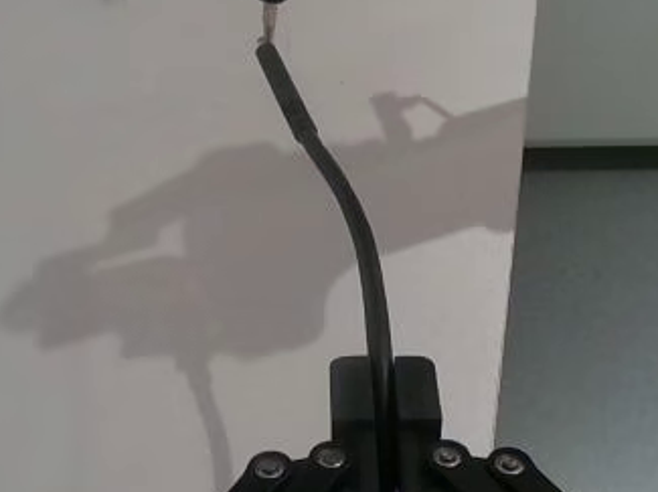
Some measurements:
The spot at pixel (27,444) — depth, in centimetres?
25.0 centimetres
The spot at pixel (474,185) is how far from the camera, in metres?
0.326 metres
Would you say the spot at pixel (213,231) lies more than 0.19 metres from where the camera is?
Yes
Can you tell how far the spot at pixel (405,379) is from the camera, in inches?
6.6 inches
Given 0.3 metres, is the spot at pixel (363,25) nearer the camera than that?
No
